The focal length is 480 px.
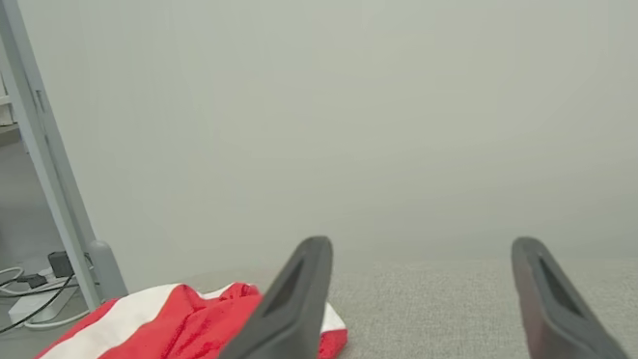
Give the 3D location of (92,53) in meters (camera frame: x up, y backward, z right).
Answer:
(0.189, -0.827, -0.336)

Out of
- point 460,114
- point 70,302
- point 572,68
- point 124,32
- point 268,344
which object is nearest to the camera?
point 268,344

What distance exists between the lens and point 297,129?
2.477ft

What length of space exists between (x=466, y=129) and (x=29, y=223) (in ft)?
5.61

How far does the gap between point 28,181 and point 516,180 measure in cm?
229.7

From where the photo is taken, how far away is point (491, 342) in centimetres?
30.3

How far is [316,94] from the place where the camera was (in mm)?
725

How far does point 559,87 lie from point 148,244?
2.465 ft

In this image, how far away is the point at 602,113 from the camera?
1.935 feet

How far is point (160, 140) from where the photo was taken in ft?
2.77

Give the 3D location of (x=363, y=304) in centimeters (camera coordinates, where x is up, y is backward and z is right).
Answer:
(-10.4, -38.8, 3.6)

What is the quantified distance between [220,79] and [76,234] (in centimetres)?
47.1

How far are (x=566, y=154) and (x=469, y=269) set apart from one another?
31.7 cm

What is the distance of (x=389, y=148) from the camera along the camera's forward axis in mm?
715

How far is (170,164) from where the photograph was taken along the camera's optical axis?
0.85m

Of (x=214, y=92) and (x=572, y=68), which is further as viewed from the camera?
(x=214, y=92)

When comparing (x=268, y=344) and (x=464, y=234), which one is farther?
(x=464, y=234)

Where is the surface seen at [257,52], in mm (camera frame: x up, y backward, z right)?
(181, -734, -83)

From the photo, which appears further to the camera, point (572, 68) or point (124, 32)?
point (124, 32)

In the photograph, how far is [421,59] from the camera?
25.78 inches

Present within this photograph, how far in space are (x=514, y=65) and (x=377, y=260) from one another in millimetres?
378

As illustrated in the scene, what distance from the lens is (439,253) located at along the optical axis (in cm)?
74.6

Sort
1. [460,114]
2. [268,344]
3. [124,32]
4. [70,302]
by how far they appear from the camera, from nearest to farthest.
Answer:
1. [268,344]
2. [460,114]
3. [124,32]
4. [70,302]
